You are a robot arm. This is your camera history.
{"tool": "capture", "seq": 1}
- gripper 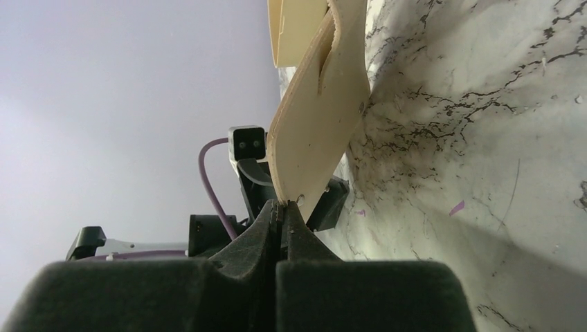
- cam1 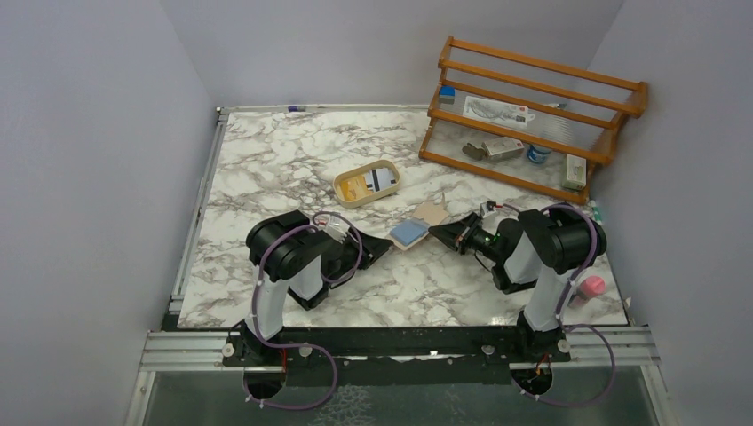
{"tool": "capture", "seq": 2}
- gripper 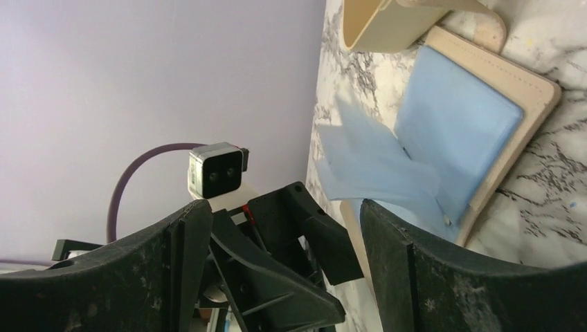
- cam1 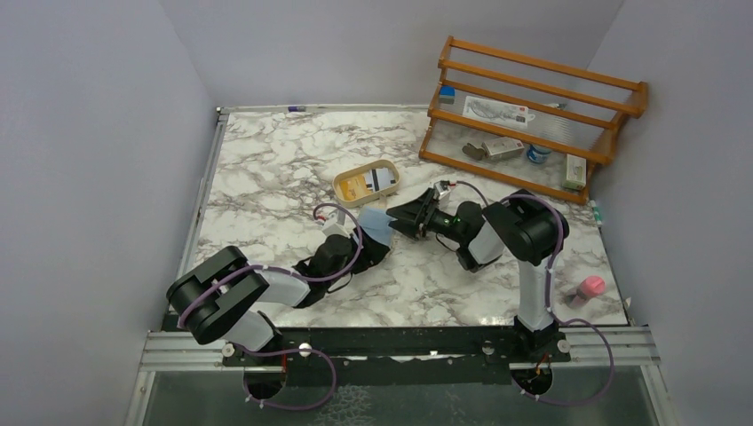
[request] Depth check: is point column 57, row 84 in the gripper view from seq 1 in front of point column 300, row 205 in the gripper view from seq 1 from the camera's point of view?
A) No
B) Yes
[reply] A
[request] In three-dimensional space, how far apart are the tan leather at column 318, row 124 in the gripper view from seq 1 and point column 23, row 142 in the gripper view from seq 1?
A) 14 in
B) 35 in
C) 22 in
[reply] B
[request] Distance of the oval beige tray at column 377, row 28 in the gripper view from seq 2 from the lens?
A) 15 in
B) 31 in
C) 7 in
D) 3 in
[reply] C
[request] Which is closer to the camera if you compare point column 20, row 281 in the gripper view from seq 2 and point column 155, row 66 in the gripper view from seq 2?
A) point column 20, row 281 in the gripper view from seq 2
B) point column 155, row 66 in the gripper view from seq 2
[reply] A
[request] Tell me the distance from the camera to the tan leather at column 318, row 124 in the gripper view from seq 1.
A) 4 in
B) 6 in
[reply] B
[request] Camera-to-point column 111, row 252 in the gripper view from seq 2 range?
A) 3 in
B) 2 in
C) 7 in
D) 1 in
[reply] A
